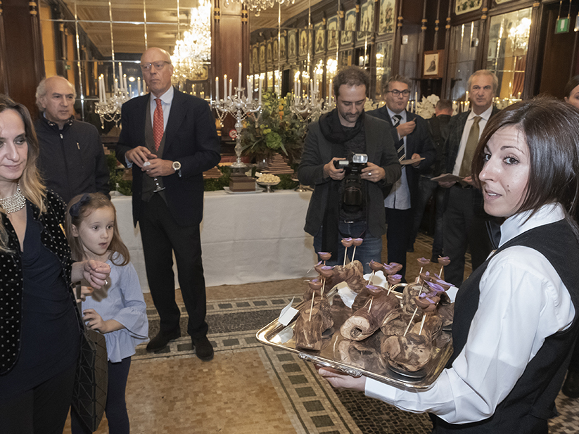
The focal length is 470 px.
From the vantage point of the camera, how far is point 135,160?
2796 mm

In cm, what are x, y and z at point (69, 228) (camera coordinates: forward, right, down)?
(185, -89, 5)

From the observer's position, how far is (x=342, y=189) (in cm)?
269

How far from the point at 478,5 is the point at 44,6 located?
5.99m

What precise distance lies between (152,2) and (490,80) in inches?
204

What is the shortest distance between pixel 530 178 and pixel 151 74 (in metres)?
2.41

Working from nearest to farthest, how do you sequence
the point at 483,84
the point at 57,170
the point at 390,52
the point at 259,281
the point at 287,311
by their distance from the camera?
the point at 287,311 < the point at 57,170 < the point at 483,84 < the point at 259,281 < the point at 390,52

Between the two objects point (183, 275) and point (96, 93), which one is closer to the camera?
point (183, 275)

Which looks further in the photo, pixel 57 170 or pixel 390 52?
pixel 390 52

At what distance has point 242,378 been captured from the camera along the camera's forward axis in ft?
9.33

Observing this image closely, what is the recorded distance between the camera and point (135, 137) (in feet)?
9.89

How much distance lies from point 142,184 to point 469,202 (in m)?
2.22

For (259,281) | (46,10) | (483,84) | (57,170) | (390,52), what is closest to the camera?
(57,170)

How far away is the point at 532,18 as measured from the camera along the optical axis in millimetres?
5925

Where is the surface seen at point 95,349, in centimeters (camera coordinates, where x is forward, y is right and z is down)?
(156, -66, 45)

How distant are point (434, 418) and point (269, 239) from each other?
321 cm

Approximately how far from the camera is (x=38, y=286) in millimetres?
1324

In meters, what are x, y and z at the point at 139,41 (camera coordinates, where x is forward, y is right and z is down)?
(6.82, -2.19, -2.55)

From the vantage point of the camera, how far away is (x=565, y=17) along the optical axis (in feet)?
18.8

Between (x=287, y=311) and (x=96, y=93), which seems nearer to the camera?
(x=287, y=311)

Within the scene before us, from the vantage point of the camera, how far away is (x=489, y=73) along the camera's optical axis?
363 cm

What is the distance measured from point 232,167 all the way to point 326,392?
2270 mm

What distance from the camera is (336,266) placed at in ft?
5.85
